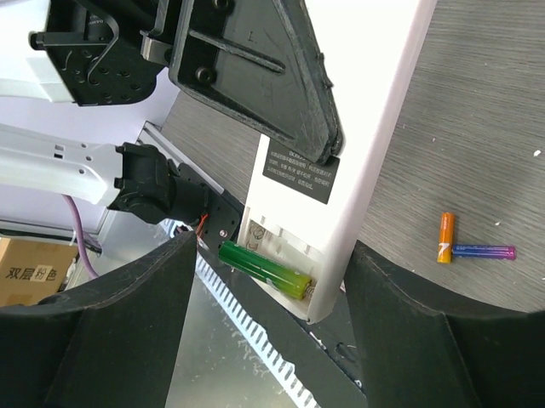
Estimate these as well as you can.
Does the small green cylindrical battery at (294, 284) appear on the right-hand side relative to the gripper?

Yes

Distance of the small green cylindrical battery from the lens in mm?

Roughly 130 mm

